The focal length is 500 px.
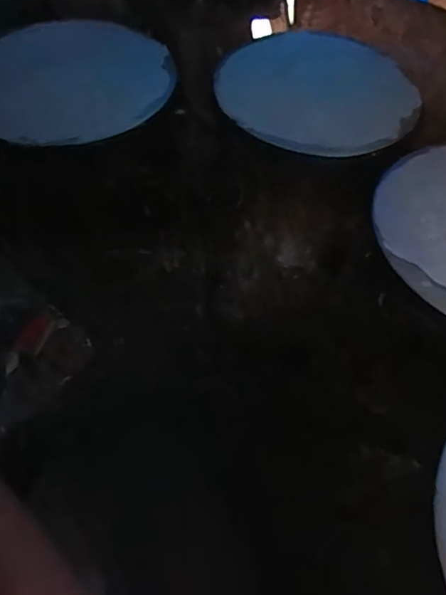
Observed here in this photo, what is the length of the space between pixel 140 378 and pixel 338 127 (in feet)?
2.78

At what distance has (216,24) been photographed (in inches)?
42.74

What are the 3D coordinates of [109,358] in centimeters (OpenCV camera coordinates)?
(-30.3, 16.0, 137.8)

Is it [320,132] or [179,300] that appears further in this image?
[179,300]

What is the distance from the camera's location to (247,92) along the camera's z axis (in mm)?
863

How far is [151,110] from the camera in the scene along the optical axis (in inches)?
32.79

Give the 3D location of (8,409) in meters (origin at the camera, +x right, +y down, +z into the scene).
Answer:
(-0.365, 0.189, 0.893)

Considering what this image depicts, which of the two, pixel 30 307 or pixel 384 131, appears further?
pixel 30 307

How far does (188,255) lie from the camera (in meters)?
1.11

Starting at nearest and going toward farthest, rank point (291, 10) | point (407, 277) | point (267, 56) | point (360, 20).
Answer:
point (407, 277) < point (267, 56) < point (360, 20) < point (291, 10)

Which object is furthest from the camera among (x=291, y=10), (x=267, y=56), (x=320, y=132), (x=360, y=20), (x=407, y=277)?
(x=291, y=10)

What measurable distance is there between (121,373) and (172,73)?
0.79 metres

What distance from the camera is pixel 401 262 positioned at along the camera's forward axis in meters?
0.68

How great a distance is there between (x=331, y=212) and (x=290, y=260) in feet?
0.58

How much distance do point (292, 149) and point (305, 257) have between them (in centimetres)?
30.5

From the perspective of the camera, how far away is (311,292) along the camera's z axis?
118.2 cm

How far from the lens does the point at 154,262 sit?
111.5 centimetres

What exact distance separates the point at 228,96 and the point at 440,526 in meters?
0.70

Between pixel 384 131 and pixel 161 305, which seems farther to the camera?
pixel 161 305

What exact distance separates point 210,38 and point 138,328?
0.74 meters

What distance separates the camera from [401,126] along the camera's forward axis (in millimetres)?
841

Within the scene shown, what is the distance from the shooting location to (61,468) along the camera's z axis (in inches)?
50.44

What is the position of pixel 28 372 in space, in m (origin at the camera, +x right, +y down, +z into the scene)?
(-0.348, 0.133, 0.933)
